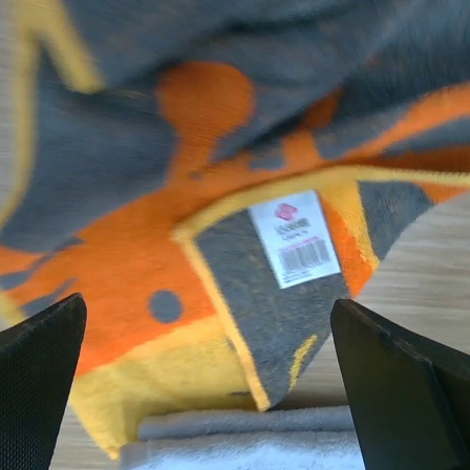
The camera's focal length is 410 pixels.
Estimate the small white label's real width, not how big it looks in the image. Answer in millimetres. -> 31
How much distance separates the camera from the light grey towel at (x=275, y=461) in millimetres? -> 239
